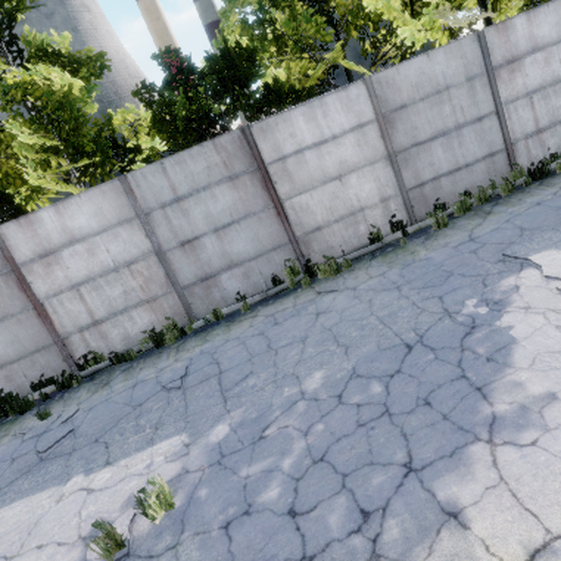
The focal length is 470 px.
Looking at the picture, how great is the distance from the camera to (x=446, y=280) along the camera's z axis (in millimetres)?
8080

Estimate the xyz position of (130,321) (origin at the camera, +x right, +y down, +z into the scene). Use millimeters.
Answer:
(-3413, 894, 11391)

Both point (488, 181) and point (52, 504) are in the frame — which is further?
point (488, 181)

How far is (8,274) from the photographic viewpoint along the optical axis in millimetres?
10919

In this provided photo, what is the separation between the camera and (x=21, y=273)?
10.9m

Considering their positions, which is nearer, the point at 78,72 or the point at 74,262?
the point at 74,262

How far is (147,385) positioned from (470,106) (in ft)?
30.7

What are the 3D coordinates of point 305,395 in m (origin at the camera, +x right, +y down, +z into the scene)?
(0.39, 1.59, 6.81)

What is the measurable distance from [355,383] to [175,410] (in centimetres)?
318

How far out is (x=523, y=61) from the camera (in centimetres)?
1042

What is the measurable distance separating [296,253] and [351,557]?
299 inches

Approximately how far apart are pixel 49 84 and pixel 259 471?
36.7 feet

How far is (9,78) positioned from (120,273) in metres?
5.65

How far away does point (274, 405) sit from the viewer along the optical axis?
22.7 ft

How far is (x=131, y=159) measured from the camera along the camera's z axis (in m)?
13.4

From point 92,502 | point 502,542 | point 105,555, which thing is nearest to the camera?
point 502,542

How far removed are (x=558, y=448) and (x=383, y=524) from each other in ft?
5.72

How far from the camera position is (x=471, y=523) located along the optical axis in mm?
4024

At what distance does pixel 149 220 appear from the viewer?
10719 mm

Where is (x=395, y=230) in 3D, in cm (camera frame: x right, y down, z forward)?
(284, -125, 1123)

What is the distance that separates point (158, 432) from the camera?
25.1 feet

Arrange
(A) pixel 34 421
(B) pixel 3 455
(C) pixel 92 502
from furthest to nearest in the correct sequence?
(A) pixel 34 421, (B) pixel 3 455, (C) pixel 92 502

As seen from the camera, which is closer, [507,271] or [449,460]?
[449,460]
